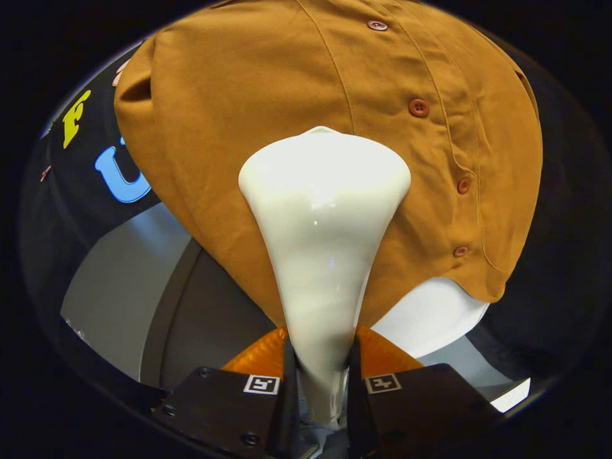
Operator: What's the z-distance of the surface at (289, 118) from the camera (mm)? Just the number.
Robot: 125
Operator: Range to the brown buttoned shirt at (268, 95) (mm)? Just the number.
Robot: 116
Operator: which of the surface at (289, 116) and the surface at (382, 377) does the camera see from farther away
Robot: surface at (289, 116)
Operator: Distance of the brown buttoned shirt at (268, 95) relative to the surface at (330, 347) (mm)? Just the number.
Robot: 188
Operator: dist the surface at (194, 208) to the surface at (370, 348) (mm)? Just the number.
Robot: 170
